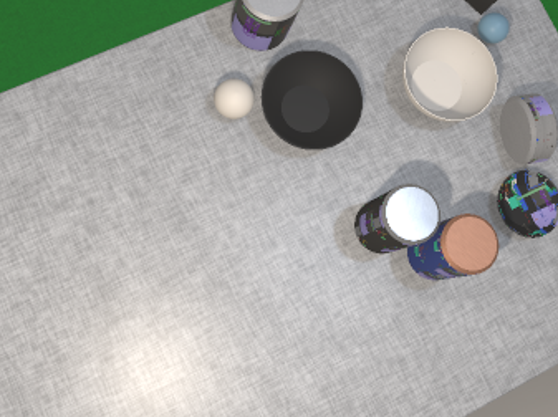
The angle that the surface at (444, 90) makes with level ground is 0°.
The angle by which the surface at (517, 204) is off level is 0°.
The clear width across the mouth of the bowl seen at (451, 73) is 11.6 cm.
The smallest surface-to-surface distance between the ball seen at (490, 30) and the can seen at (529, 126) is 8.0 cm.
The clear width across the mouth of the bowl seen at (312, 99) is 12.0 cm.
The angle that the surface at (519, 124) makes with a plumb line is 0°.
